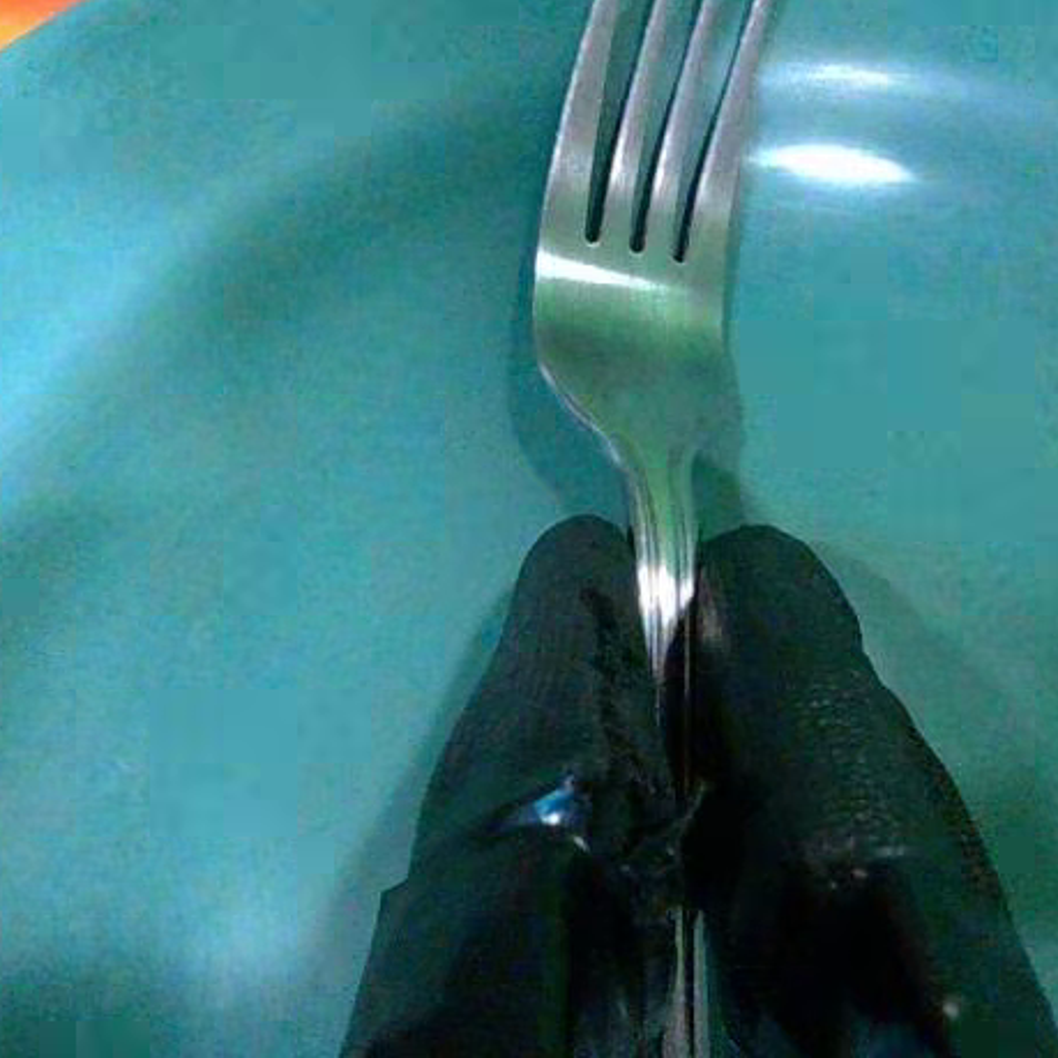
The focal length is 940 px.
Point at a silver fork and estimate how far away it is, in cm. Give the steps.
Pixel: (630, 284)
Edges: (536, 327), (725, 343)
Apparent size = √((725 - 536)² + (343 - 327)²) = 190 px
Real size ≈ 2.2 cm
Depth = focal length · real size / apparent size = 940 · 2.2 / 190 = 10.9 cm
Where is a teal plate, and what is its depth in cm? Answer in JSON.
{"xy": [215, 448], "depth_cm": 10.2}
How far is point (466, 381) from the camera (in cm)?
10.8
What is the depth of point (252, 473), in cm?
10.2
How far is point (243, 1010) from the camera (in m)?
0.091
